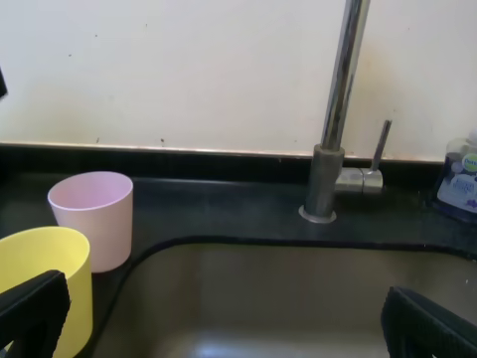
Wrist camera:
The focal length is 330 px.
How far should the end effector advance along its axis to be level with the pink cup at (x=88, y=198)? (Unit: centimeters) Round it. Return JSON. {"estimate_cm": 21}
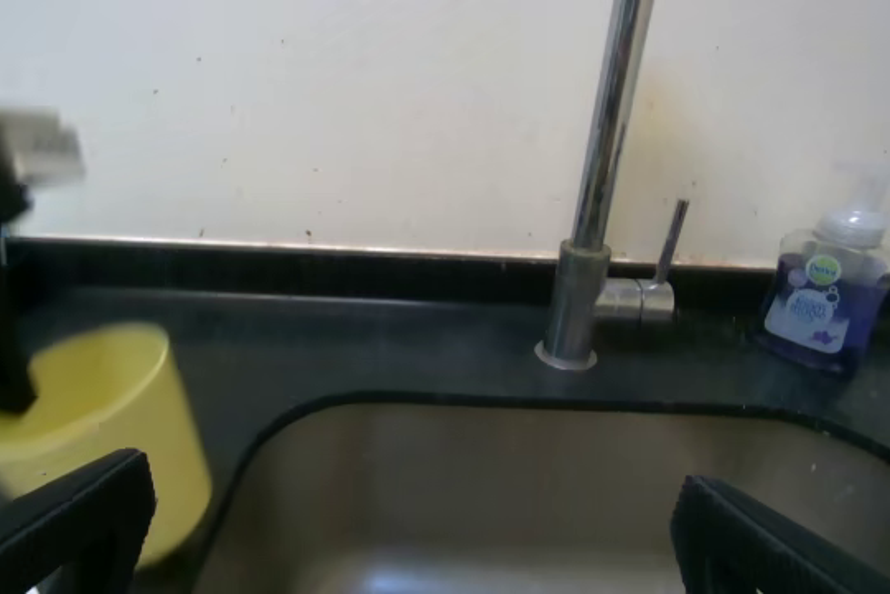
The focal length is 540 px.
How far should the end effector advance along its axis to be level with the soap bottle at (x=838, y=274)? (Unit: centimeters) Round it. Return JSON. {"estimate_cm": 30}
